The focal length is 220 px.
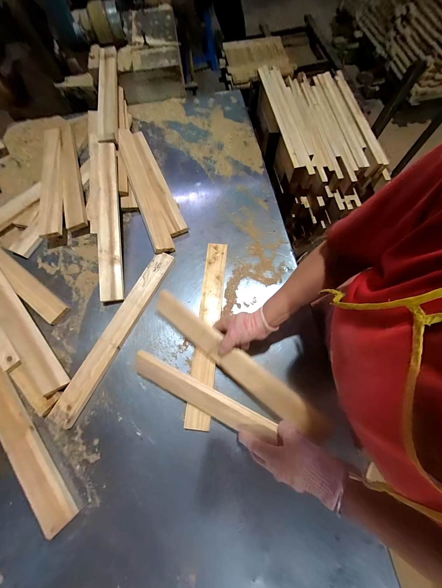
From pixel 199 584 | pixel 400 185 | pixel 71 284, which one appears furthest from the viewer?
pixel 71 284

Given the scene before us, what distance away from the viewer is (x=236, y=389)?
0.540 meters

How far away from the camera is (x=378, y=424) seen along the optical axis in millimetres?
233

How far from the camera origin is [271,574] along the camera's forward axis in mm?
428

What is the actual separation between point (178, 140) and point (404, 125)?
2161 millimetres

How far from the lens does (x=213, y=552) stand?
0.449 m

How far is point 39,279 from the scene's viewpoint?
66.9cm

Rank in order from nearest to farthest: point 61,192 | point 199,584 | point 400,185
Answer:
point 400,185 → point 199,584 → point 61,192

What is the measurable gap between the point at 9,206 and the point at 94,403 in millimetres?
730

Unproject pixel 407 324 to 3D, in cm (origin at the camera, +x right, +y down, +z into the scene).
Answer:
(17.5, 2.9, 20.3)

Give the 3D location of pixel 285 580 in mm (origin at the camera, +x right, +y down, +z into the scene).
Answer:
(127, 565, 425)

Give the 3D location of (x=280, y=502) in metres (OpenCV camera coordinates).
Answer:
(0.128, 0.452, 0.467)

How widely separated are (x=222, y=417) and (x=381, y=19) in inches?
115.35

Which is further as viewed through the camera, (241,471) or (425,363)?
(241,471)

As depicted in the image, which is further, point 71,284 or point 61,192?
point 61,192

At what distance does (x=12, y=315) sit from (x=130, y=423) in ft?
1.387

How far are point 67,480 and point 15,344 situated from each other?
0.347 m

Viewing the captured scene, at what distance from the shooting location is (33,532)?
46.5 centimetres

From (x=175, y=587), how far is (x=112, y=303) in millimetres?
630

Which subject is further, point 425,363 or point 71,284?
point 71,284

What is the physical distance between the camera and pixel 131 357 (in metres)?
0.568

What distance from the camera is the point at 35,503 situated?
46.2 cm

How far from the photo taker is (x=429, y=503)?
8.28 inches
